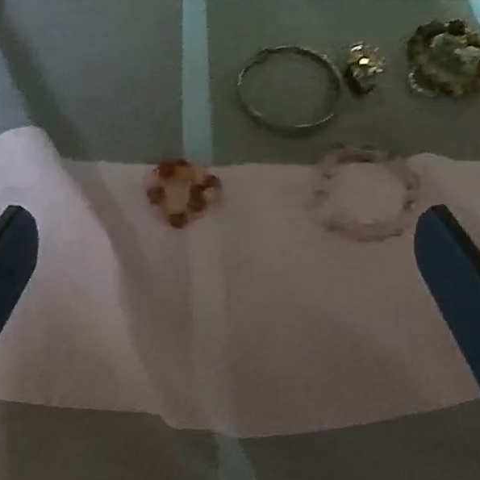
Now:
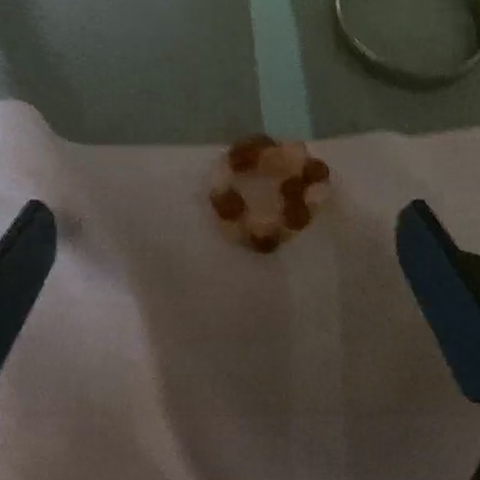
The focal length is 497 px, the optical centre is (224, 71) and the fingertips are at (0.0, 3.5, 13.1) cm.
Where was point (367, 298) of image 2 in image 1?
[240, 259]
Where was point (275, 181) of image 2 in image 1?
[186, 185]
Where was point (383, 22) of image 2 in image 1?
[269, 92]
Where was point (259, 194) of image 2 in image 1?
[175, 191]
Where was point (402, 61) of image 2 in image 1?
[277, 118]
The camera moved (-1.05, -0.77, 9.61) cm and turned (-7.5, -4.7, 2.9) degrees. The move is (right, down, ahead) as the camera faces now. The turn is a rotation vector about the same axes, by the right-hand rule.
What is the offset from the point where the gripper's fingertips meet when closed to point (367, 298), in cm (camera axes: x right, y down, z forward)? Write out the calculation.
In image 1: (240, 259)
Lens distortion: too large to triangulate
Depth by eye: about 12.1 cm
Right of the camera: about 3.9 cm
Down from the camera: about 6.2 cm
From the fingertips = (right, down, depth) - fingertips = (3.9, 6.2, 12.1) - (0.0, 3.5, 13.1) = (3.9, 2.7, -1.0) cm
Would closing now pinch that exact spot? no
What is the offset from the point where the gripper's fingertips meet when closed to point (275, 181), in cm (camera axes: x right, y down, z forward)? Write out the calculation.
In image 1: (186, 185)
Lens distortion: small
Without the rotation = (186, 185) rotated by (7.5, 4.7, -2.9) degrees = (231, 119)
Parallax in y = 119 - 181 = -62 px
Pixels from centre = 119 - 71 = 48 px
Depth = (focal length * move down - pixels from centre * move ahead) / parallax = (497 * (-0.77) - 48 * 9.61) / (-62) = (-382.69 - 461.28) / (-62) = -843.97 / (-62) = 13.6 cm
Right of the camera = (x - centre x) * depth / focal length = (275 - 224) * 13.6 / 497 = 1.4 cm
Down from the camera = (y - centre y) * depth / focal length = (181 - 71) * 13.6 / 497 = 3.0 cm
From the fingertips = (right, down, depth) - fingertips = (1.4, 3.0, 13.6) - (0.0, 3.5, 13.1) = (1.4, -0.5, 0.5) cm
Would closing now pinch that exact spot? maybe
